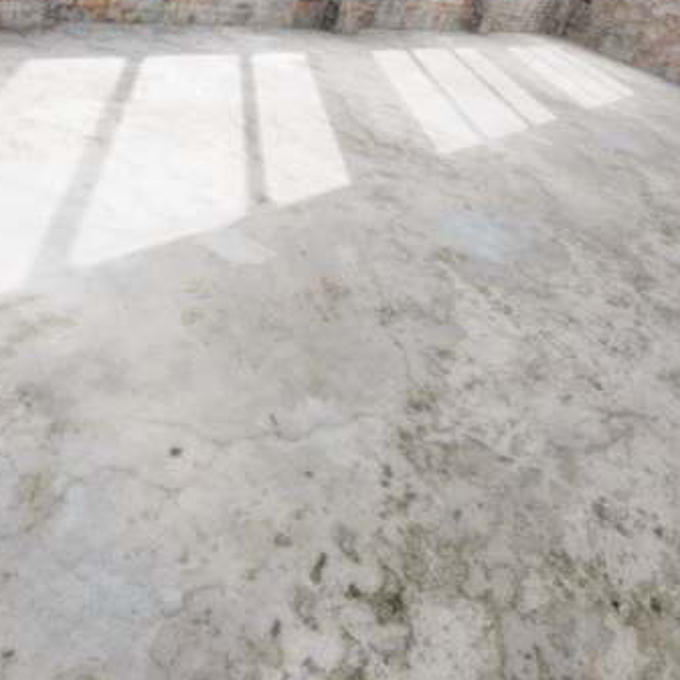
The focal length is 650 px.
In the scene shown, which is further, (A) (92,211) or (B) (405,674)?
(A) (92,211)

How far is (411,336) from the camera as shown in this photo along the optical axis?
116 inches

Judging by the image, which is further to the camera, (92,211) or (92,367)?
(92,211)

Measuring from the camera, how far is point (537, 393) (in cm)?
289

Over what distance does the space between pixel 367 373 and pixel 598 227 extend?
3.04 metres

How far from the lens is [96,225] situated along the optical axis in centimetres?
285

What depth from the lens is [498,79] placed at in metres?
8.41

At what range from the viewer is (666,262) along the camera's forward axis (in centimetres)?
472

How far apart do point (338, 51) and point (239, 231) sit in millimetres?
4716

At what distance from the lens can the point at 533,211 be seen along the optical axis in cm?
473

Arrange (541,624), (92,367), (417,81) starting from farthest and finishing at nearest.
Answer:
(417,81), (92,367), (541,624)

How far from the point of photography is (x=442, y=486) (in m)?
2.27

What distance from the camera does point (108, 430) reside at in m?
2.00

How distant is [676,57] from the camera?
13976mm

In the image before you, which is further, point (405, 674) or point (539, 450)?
point (539, 450)

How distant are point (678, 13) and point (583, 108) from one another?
24.9ft

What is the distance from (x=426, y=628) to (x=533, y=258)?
275cm

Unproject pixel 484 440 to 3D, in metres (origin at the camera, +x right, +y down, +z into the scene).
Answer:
(0.54, 0.37, 2.53)

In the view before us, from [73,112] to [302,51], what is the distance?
350 cm

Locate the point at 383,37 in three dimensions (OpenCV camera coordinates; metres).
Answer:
(0.57, -4.10, 8.48)

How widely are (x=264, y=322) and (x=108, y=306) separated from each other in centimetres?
62

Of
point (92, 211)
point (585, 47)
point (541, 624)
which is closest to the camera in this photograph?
point (541, 624)

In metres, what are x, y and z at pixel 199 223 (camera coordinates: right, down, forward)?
(-0.70, -0.59, 3.15)
